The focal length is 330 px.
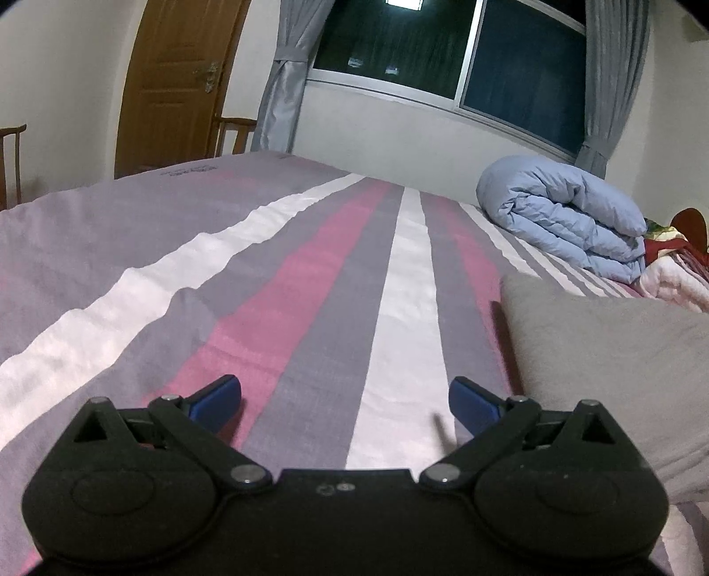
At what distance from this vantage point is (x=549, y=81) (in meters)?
1.28

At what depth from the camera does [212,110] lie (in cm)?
146.3

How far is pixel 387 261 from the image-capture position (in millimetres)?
385

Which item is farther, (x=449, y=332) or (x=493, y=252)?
(x=493, y=252)

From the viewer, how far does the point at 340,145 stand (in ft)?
5.13

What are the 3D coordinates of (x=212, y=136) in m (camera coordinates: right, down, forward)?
(-0.729, -0.901, 1.525)

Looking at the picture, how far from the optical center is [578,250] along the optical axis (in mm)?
762

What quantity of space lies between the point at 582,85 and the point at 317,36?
4.993ft

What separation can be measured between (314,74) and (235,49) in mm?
476

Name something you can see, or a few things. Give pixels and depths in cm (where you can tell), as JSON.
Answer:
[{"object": "folded pants", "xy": [611, 355]}, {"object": "folded light-blue duvet", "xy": [567, 222], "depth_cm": 74.9}, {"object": "bed", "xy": [266, 288], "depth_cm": 26.5}, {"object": "wooden door", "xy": [177, 84], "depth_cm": 138.7}, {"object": "curtained window", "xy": [443, 49]}]

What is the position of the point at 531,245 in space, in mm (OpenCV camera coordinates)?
(497, -154, 783)

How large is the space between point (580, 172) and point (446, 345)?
0.83 metres

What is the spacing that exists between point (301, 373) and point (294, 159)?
42.72 inches

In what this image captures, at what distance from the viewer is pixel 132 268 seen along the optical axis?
9.47 inches

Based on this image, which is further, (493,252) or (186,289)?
(493,252)

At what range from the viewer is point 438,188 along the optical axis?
1.59m

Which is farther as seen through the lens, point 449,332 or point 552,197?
point 552,197

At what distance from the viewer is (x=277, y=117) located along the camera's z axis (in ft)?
4.62
